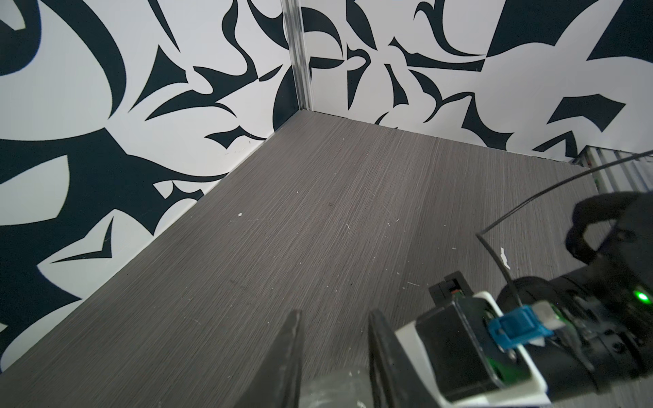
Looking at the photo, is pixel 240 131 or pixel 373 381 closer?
pixel 373 381

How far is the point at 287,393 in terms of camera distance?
0.068m

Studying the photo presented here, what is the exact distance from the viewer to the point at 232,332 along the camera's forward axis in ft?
0.994

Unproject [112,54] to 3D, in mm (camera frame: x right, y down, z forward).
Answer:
(-308, -184, 318)

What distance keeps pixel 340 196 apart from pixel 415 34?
14.77 inches

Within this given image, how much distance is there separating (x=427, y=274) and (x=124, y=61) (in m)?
0.531

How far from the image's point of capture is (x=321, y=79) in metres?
0.651

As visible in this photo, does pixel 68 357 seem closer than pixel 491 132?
Yes

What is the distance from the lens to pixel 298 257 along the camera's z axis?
37.0cm

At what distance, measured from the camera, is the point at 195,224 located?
0.437m

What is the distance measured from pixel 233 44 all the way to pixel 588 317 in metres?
0.609

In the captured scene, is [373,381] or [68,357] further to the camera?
[68,357]

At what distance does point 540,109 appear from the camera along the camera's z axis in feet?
1.598

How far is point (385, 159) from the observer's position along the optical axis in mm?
533

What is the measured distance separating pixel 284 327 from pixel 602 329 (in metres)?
0.182

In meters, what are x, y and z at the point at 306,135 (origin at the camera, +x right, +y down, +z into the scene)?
(-0.070, -0.157, 0.629)

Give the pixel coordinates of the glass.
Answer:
[331,388]

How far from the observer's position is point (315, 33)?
0.591 meters
